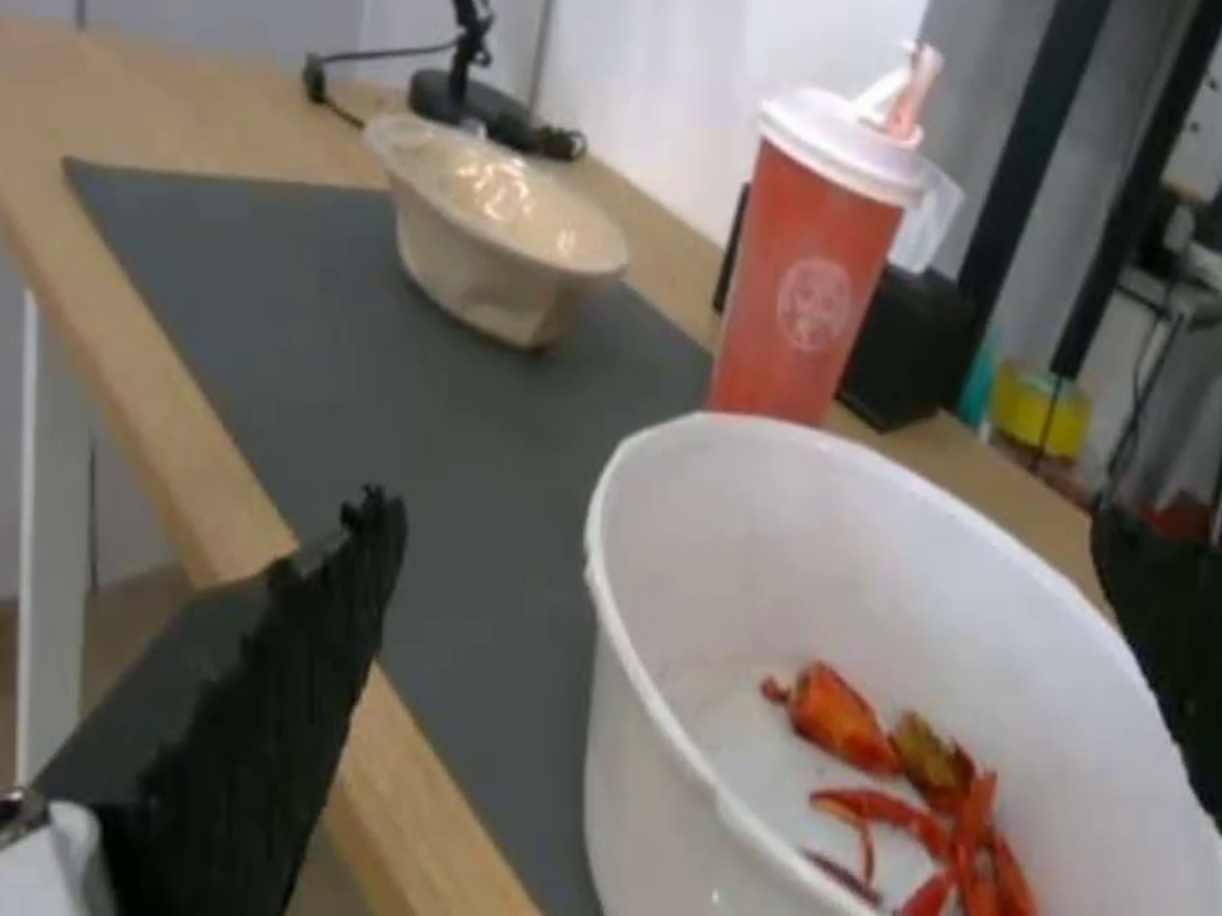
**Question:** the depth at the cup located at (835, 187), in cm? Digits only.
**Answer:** 39.3

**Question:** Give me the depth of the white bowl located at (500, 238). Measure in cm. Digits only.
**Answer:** 51.7

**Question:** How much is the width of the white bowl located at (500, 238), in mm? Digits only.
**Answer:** 163

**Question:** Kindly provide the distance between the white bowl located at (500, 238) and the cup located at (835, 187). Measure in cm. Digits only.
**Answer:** 22.6

